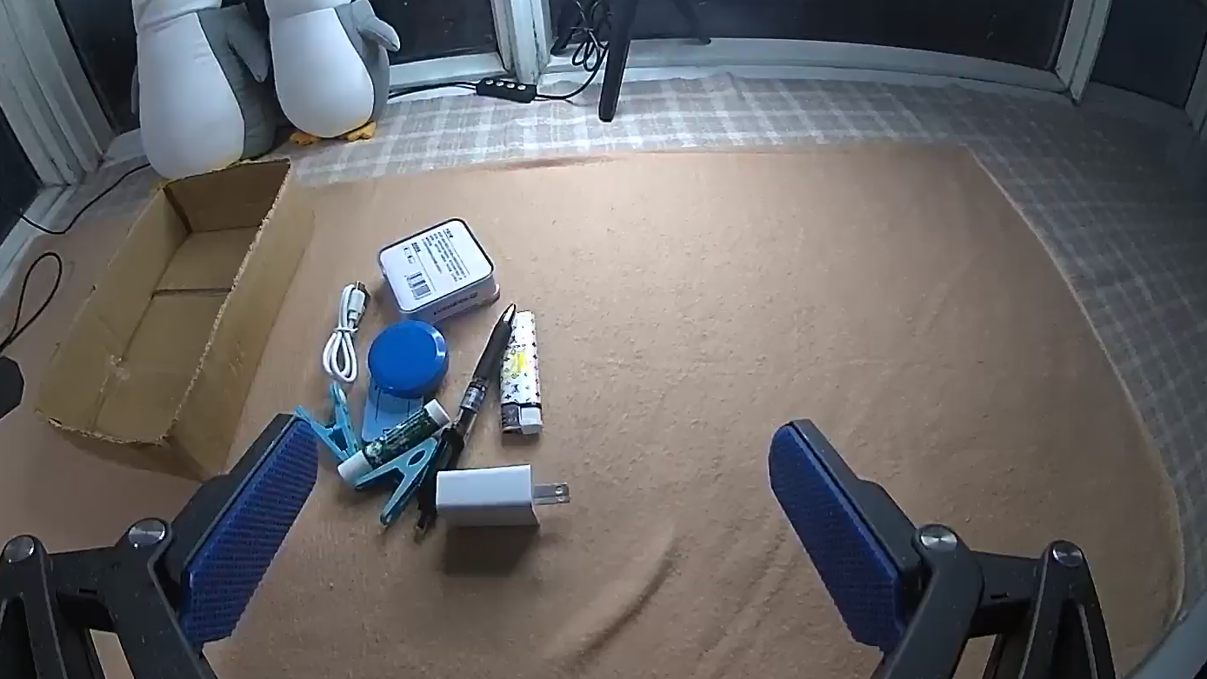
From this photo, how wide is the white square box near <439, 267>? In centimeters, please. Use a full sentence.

A gripper closing on the white square box near <439, 267> needs an opening of about 7.3 centimeters.

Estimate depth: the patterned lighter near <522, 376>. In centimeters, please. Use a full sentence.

Seen from the camera, the patterned lighter near <522, 376> lies at a depth of 31.1 centimeters.

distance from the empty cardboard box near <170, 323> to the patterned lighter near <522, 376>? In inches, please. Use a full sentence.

The straight-line distance between the empty cardboard box near <170, 323> and the patterned lighter near <522, 376> is 12.3 inches.

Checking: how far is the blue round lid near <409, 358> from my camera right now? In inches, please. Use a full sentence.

From the lens, the blue round lid near <409, 358> is about 12.5 inches away.

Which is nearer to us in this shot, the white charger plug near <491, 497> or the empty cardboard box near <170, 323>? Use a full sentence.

Of the white charger plug near <491, 497> and the empty cardboard box near <170, 323>, the lower depth value goes to the white charger plug.

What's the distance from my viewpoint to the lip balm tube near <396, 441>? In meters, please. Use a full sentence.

Seen from the camera, the lip balm tube near <396, 441> lies at a depth of 0.281 meters.

